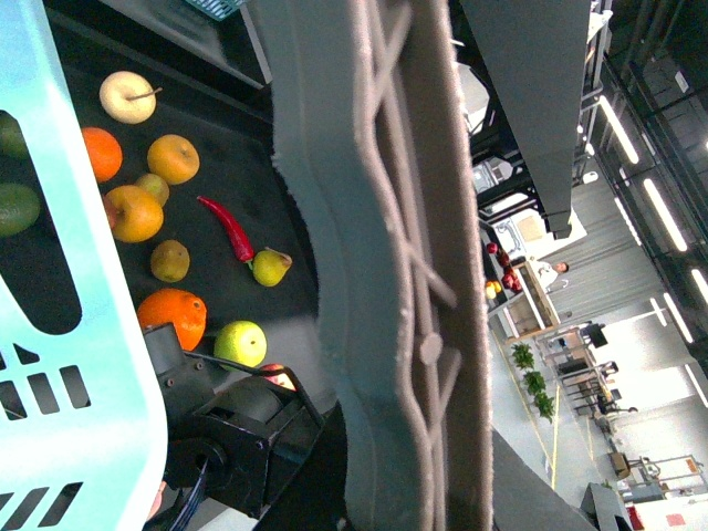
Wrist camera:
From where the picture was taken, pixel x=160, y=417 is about 220 mm away.
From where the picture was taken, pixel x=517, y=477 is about 65 mm away.
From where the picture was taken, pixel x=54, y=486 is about 211 mm away.
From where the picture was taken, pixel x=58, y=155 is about 194 mm away.
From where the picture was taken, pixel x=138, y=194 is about 603 mm away.
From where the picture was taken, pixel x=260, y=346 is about 709 mm away.
